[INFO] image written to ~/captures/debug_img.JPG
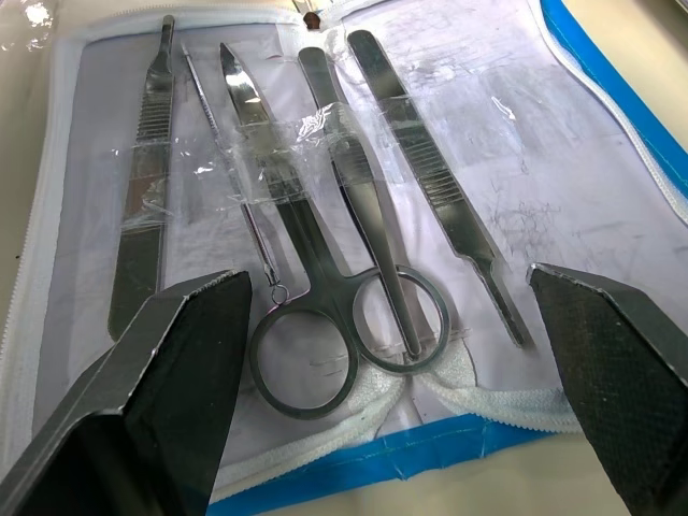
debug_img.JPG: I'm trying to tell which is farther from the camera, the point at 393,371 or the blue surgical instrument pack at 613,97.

blue surgical instrument pack at 613,97

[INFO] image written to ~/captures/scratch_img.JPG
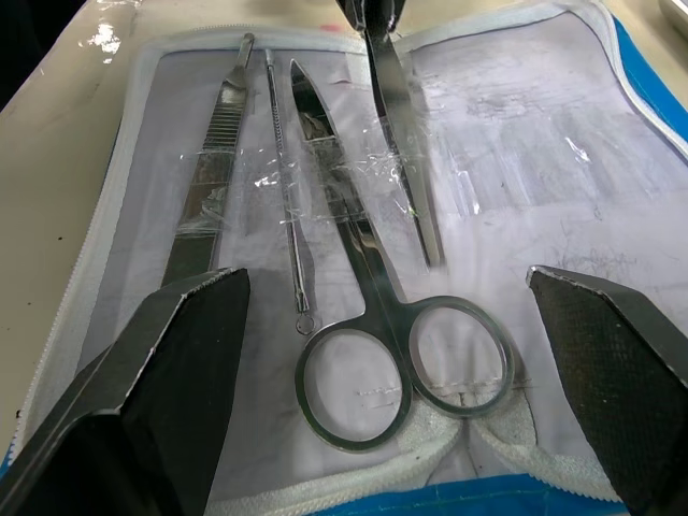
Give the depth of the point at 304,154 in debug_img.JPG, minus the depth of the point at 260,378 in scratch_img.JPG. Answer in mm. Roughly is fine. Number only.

38

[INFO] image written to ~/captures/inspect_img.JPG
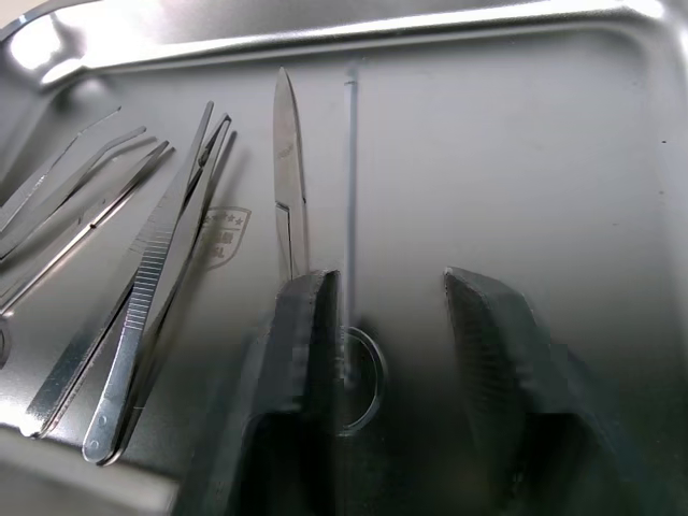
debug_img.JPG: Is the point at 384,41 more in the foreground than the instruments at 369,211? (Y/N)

N.

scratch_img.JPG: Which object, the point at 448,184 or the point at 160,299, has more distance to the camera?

point at 448,184

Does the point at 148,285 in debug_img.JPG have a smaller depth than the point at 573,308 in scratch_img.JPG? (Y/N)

N.

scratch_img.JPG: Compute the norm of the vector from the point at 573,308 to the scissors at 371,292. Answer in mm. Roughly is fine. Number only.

45

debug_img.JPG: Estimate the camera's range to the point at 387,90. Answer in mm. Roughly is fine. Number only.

145

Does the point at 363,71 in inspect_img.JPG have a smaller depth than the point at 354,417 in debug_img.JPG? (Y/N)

N.

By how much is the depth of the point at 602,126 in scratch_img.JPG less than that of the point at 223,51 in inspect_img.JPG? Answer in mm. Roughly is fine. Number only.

31

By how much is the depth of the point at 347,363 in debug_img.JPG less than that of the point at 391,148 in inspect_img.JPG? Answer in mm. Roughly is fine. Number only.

34

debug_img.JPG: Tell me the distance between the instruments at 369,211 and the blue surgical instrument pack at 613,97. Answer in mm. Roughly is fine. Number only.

90

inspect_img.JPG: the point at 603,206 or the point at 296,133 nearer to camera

point at 603,206

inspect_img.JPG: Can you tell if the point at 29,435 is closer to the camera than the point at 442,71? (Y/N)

Y.

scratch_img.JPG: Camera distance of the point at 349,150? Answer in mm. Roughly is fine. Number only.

137

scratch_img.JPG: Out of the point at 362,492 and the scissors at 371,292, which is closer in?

point at 362,492

